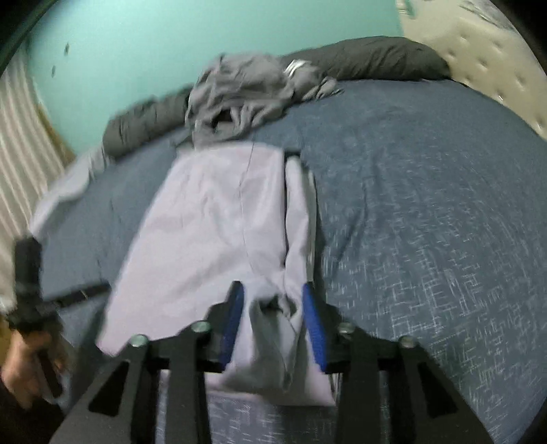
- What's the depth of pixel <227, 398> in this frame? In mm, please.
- 128 millimeters.
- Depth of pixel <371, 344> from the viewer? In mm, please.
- 62 millimeters.
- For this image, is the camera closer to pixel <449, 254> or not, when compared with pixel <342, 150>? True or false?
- True.
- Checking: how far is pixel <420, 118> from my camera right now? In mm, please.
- 336 millimeters.
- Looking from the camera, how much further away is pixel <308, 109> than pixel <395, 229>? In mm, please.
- 316 millimeters.
